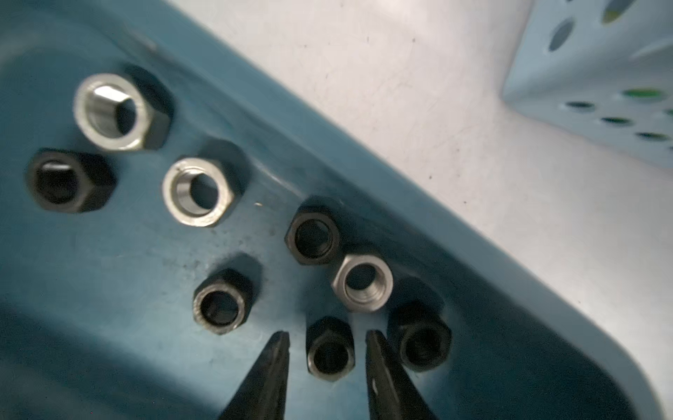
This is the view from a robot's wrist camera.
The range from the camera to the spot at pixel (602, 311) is 0.119 metres.
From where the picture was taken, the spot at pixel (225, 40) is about 0.089 metres away.
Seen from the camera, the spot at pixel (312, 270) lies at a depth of 0.104 metres.
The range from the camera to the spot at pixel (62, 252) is 0.096 metres.
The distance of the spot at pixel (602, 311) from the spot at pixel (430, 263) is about 0.096 metres.
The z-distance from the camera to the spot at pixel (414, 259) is 0.107 metres.
